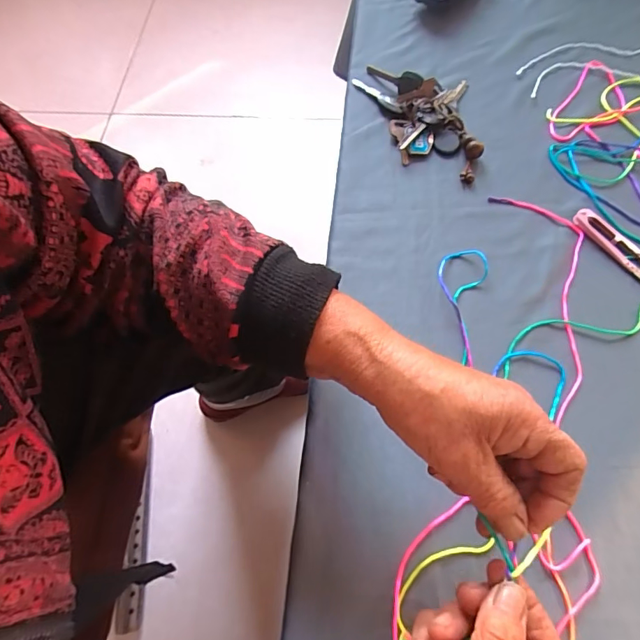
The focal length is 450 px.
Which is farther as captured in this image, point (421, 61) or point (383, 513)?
point (421, 61)

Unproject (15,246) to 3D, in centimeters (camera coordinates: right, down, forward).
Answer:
(-14.5, -3.6, 23.5)

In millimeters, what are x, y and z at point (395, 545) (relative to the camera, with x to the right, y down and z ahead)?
(54, 155, 314)

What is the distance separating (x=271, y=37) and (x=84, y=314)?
131.6 cm

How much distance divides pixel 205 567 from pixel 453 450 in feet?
2.12

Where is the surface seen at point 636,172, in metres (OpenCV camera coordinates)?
(0.310, -0.144, 0.405)

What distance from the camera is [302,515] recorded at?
1.074 feet

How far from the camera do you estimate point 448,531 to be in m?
0.31

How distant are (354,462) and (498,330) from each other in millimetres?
156

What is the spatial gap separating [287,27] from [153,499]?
4.172 ft

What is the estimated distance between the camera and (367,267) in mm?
397

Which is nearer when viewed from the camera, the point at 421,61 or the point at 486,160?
the point at 486,160

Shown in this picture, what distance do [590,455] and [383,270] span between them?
0.710 feet

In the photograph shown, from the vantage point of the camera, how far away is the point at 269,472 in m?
0.76

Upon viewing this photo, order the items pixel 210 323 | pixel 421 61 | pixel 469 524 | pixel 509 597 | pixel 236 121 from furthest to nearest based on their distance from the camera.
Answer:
pixel 236 121, pixel 421 61, pixel 469 524, pixel 210 323, pixel 509 597

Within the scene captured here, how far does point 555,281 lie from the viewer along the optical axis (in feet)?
1.21

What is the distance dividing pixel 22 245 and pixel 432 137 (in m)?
0.36

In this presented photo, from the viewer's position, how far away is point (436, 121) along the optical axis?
17.50 inches

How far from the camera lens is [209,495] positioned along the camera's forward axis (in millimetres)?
767

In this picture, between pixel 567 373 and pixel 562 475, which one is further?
pixel 567 373

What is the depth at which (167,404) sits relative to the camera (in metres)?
0.81

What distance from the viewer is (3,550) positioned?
214 mm

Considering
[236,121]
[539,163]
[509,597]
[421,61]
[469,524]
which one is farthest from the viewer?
[236,121]
